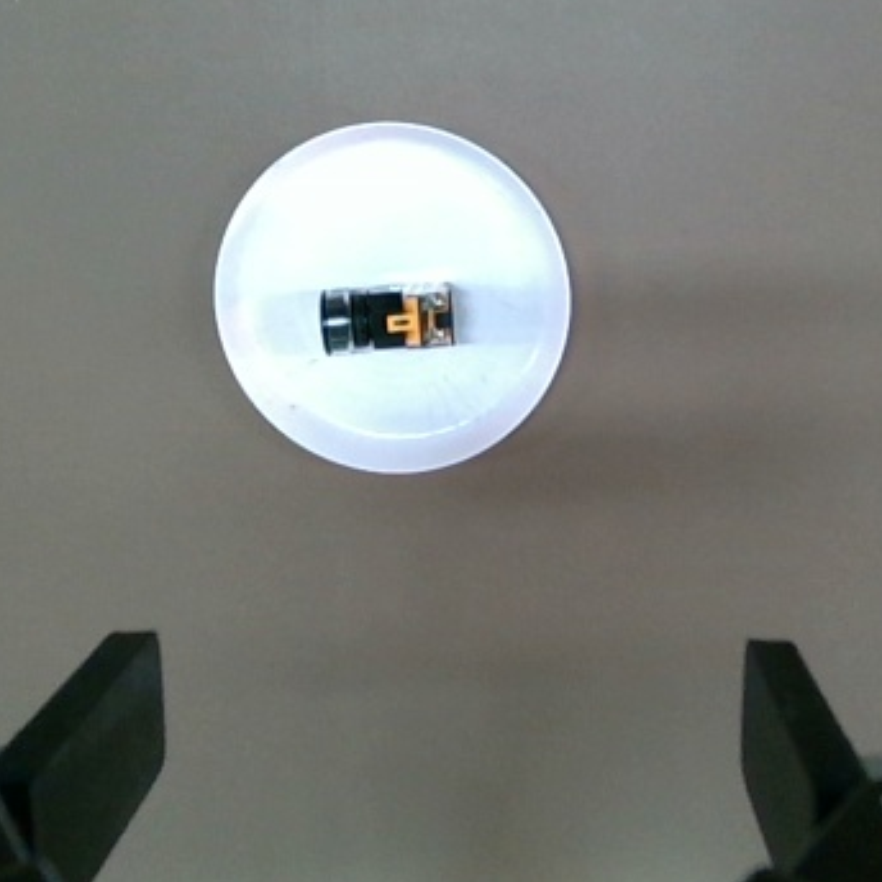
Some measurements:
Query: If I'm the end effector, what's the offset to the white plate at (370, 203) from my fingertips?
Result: left: 2.7 inches; up: 2.8 inches; forward: 14.4 inches
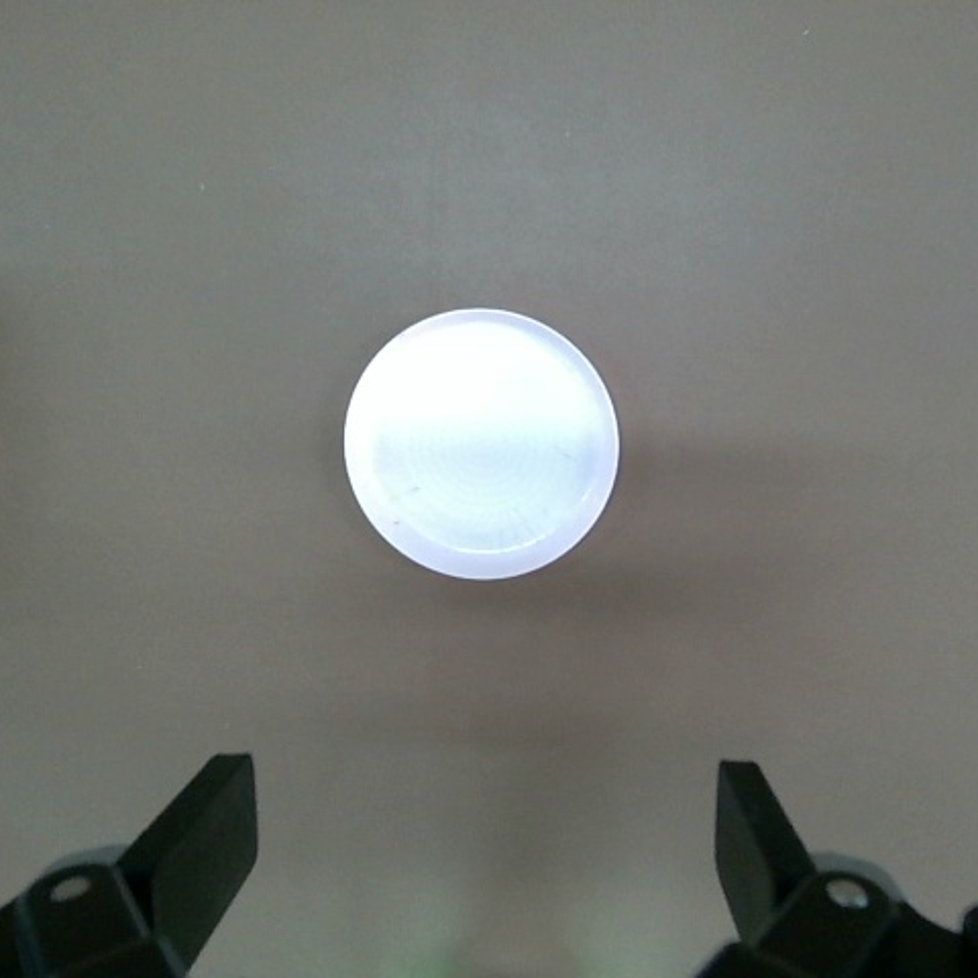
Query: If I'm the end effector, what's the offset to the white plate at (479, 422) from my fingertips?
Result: left: 1.2 inches; up: 2.5 inches; forward: 15.3 inches
